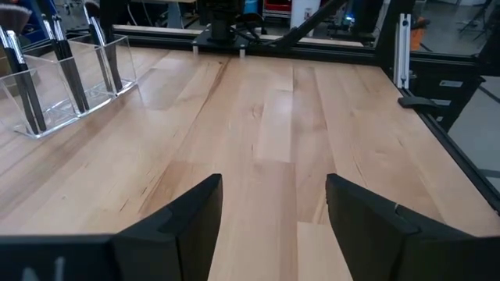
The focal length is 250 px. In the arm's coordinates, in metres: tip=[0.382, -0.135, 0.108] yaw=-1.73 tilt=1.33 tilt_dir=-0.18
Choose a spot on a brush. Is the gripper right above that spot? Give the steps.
Brush: at (14, 14)
Going straight down, the gripper lands: below the image
Error right in the image ≈ -0.294 m
Error up in the image ≈ 0.250 m
Image right, in the arm's axes = (cos(yaw), sin(yaw)) = (cos(-1.73), sin(-1.73)) = (-0.159, -0.987)
Image up, in the arm's axes = (-sin(yaw), cos(yaw)) = (0.987, -0.159)
Move = error right × image right + error up × image up = -0.294 × (-0.159, -0.987) + 0.250 × (0.987, -0.159) = (0.293, 0.250) m
Goal = tip + move = (0.382, -0.135) + (0.293, 0.250) = (0.675, 0.115) m
Length of the move = √(0.293² + 0.250²) = 0.385 m
Lined up (within 0.02 m)? 0.385 ≥ 0.02, so no
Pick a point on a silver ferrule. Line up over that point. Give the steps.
Silver ferrule: at (12, 37)
Going straight down, the gripper lands: below the image
Error right in the image ≈ -0.295 m
Error up in the image ≈ 0.235 m
Image right, in the arm's axes = (cos(yaw), sin(yaw)) = (cos(-1.73), sin(-1.73)) = (-0.159, -0.987)
Image up, in the arm's axes = (-sin(yaw), cos(yaw)) = (0.987, -0.159)
Move = error right × image right + error up × image up = -0.295 × (-0.159, -0.987) + 0.235 × (0.987, -0.159) = (0.279, 0.254) m
Goal = tip + move = (0.382, -0.135) + (0.279, 0.254) = (0.661, 0.119) m
Length of the move = √(0.279² + 0.254²) = 0.377 m
Lined up to begin with (within 0.02 m)? 0.377 ≥ 0.02, so no
